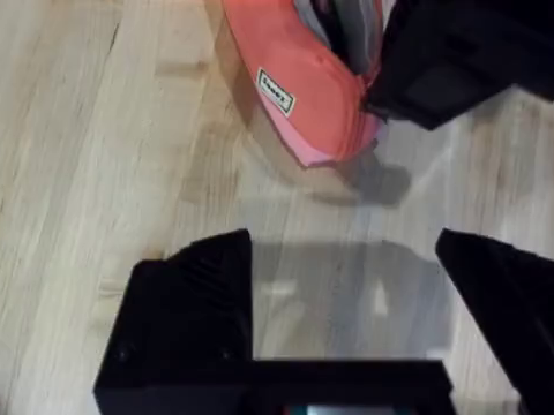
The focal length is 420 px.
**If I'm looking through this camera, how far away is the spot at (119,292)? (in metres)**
About 0.328 metres.

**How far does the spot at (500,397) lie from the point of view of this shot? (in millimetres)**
About 316 millimetres.

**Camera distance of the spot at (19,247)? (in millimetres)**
About 334 millimetres.

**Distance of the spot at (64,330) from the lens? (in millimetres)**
About 323 millimetres.

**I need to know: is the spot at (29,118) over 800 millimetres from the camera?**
No.

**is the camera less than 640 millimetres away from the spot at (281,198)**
Yes.

